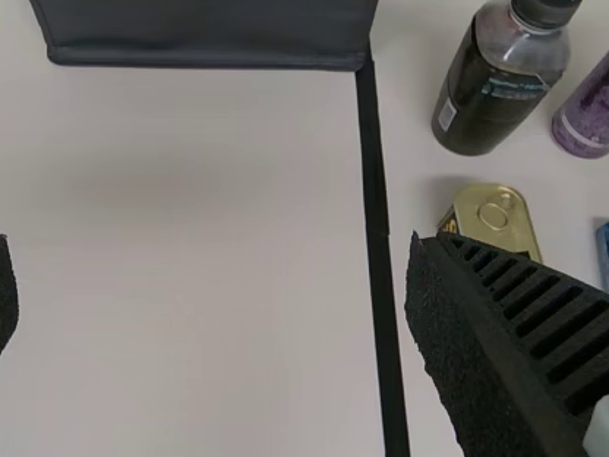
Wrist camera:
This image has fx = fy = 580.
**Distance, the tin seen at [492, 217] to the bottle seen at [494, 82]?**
3.9 in

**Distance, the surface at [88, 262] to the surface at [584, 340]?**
16.6 in

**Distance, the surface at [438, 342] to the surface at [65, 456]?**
14.7 in

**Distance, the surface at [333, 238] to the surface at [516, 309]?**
15.1 in

